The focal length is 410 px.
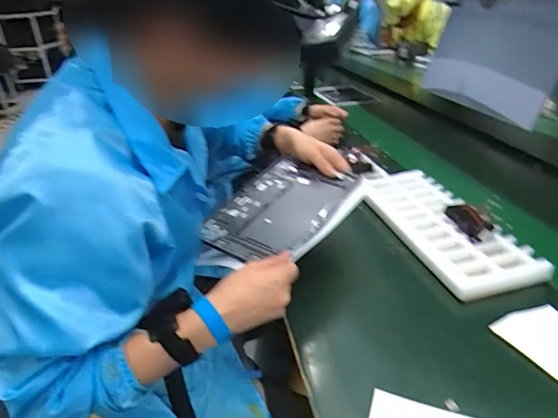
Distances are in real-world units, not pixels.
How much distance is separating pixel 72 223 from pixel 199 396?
39.3 cm

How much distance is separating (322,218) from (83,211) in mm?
339

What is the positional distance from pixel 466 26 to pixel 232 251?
93.1 cm

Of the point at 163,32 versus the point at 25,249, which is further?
the point at 163,32

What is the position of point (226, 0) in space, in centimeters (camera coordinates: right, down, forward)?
(-5.9, -23.6, 46.6)

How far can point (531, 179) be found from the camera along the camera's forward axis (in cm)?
101.6

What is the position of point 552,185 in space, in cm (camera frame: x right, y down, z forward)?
(65.9, -5.8, 98.6)

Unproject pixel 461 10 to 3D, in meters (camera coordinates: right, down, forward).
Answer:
(0.492, -0.535, 1.105)

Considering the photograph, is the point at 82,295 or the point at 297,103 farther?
the point at 297,103

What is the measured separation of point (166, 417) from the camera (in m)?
0.633

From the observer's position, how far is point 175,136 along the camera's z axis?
0.545 metres

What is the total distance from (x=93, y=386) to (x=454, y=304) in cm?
47.4

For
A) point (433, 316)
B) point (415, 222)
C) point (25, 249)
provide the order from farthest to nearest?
1. point (415, 222)
2. point (433, 316)
3. point (25, 249)

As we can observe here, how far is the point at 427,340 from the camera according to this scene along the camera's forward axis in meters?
0.533

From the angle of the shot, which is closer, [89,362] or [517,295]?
[89,362]

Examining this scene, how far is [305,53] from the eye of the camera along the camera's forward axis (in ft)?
1.457

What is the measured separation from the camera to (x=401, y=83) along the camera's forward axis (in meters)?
2.149

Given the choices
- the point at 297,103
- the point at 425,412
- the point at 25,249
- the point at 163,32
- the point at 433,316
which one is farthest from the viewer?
the point at 297,103

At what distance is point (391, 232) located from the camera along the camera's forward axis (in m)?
0.694

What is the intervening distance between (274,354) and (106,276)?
72.4 cm

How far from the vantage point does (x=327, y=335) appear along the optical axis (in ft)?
1.822

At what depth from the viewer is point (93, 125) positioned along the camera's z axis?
44.7cm

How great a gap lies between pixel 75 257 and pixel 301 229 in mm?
308
